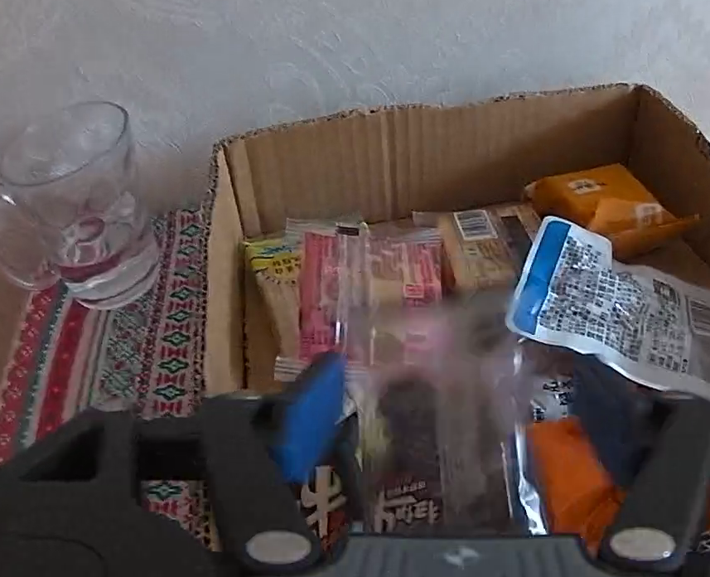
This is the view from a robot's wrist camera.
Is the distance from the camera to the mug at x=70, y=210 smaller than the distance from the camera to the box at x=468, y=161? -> Yes
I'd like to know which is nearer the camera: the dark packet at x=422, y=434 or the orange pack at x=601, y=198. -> The dark packet is closest.
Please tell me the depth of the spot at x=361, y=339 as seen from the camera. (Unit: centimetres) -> That's 24.2 centimetres.
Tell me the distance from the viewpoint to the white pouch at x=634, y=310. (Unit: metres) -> It's about 0.250 metres away.
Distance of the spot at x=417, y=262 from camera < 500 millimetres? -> Yes
